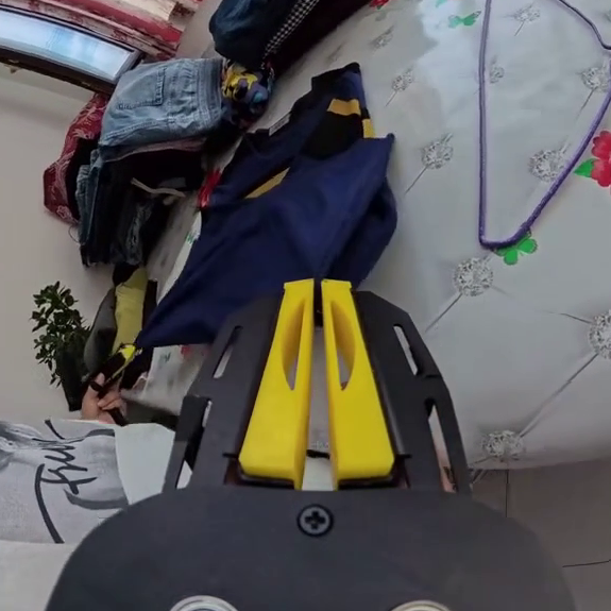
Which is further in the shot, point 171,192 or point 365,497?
point 171,192

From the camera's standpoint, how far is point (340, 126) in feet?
1.340

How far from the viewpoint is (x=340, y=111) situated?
0.415 meters

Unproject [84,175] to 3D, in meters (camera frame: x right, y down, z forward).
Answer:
(-0.835, -0.475, 0.870)

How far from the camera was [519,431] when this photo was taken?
19.8 centimetres

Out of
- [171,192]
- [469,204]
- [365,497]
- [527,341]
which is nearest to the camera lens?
[365,497]

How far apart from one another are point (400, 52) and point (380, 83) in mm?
69

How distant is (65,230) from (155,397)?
158.9cm

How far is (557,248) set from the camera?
0.193 m

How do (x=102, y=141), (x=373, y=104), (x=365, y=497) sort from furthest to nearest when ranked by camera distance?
1. (x=102, y=141)
2. (x=373, y=104)
3. (x=365, y=497)

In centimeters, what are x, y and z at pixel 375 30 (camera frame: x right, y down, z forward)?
(13.5, -51.7, 40.5)

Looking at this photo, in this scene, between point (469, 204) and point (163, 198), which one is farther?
point (163, 198)

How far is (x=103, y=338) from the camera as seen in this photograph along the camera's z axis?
2.738ft

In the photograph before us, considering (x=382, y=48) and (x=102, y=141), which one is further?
(x=102, y=141)

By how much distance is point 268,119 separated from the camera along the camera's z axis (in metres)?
0.639

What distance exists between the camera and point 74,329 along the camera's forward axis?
3.987ft

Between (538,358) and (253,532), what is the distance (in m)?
0.245

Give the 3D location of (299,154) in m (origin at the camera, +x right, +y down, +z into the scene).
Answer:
(-0.011, -0.263, 0.480)

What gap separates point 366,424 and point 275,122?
69.3cm

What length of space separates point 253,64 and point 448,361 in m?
0.741

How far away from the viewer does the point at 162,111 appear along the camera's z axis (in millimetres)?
668

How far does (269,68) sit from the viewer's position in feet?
2.009

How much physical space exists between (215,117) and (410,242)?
701 millimetres
